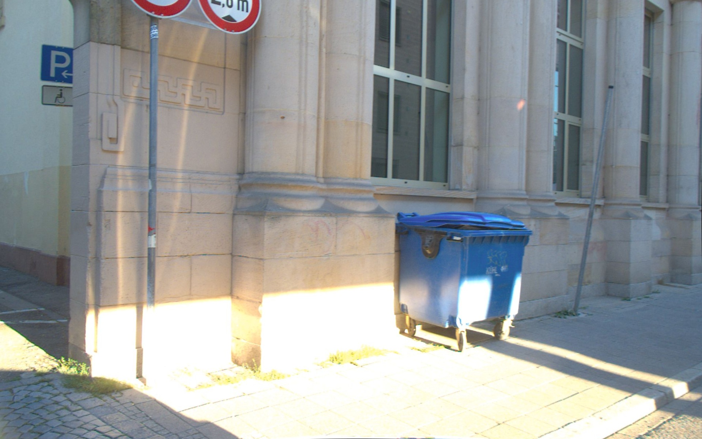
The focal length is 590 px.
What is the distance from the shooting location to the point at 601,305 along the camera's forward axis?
918cm

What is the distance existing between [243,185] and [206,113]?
675mm

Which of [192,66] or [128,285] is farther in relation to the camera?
[192,66]

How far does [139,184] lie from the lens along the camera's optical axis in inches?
185

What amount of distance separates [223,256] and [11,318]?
3.33 m

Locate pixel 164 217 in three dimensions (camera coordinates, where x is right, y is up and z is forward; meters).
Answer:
(-1.57, -0.01, 4.82)

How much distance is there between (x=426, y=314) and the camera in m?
6.28

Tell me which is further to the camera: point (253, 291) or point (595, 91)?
point (595, 91)

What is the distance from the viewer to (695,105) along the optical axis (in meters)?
14.5

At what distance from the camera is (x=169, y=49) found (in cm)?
495

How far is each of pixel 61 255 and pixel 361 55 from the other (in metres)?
5.88

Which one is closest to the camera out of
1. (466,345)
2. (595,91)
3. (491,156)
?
(466,345)

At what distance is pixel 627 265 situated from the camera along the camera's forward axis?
32.8 ft

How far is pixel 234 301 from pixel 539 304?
4.38 m

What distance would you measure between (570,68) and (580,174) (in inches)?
69.8

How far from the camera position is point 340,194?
222 inches

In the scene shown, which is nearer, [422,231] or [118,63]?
[118,63]

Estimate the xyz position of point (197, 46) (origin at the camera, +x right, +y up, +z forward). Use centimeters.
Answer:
(-138, 140, 514)

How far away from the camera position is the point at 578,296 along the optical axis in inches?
365

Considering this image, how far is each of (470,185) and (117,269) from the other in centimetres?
475

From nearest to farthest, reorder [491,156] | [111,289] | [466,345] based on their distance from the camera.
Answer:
[111,289] < [466,345] < [491,156]

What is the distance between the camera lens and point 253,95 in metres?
5.28

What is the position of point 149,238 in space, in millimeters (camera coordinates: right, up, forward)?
(-1657, -172, 4721)
